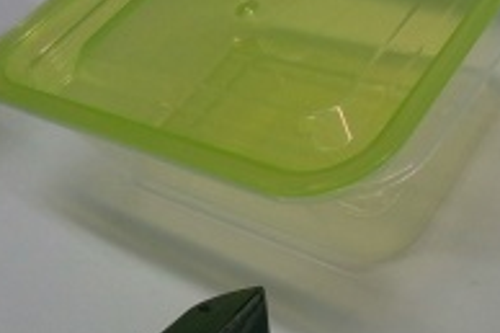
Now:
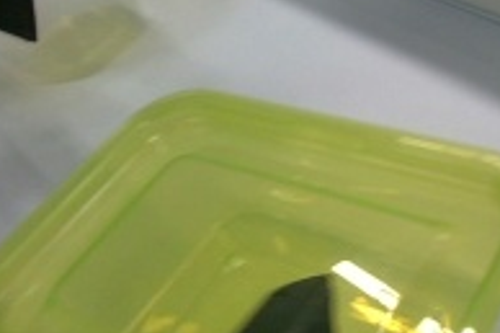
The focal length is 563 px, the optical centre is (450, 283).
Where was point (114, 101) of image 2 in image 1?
out of view
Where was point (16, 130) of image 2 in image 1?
out of view
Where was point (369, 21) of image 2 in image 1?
out of view
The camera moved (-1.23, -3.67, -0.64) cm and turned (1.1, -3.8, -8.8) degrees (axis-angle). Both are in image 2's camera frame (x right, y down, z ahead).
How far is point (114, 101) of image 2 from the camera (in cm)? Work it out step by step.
Same point in image 1: out of view, so can't triangulate
Depth ≈ 28.9 cm
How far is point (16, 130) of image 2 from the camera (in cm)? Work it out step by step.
Same point in image 1: out of view, so can't triangulate
Depth ≈ 28.9 cm
